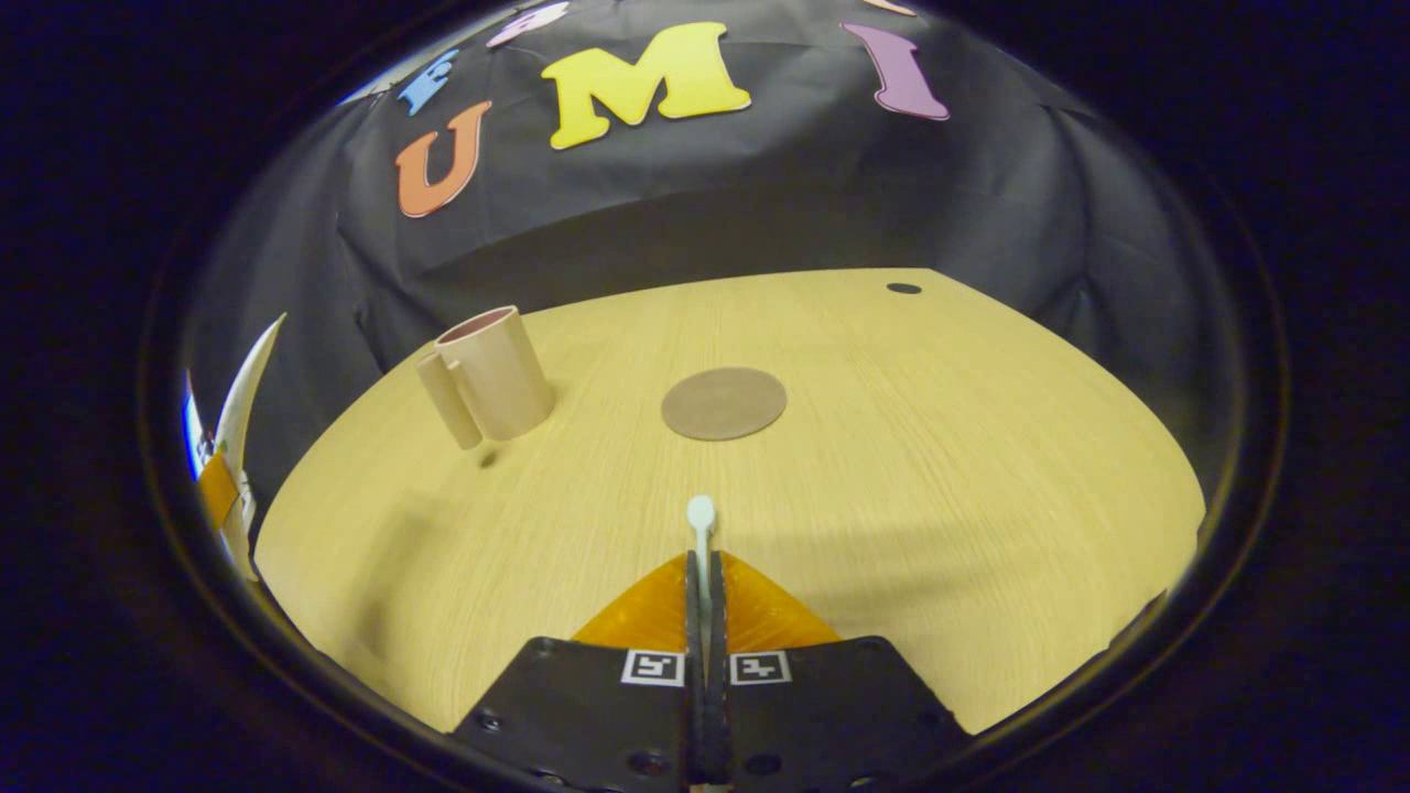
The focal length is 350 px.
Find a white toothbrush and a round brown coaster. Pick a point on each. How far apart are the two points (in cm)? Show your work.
White toothbrush: pixel (701, 522), depth ≈ 16.2 cm
Round brown coaster: pixel (724, 402), depth ≈ 26.5 cm
Gap across the image ≈ 6.8 cm
Depth gap = 26.5 - 16.2 = 10.3 cm
Straight-line distance = √(gap across the image² + depth gap²) = √(6.8² + 10.3²) = 12.3 cm
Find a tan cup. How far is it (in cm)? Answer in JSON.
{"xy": [494, 371], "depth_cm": 23.2}
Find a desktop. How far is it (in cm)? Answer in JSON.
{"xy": [936, 441], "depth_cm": 19.3}
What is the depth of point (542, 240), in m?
0.545
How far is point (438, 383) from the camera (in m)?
0.186
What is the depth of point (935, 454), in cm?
18.4
